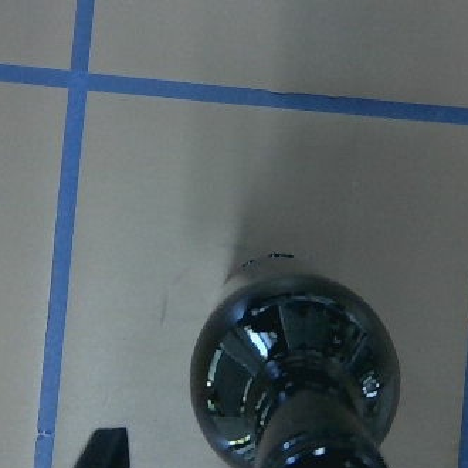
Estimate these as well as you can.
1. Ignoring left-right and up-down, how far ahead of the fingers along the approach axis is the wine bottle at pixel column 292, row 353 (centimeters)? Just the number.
4.4
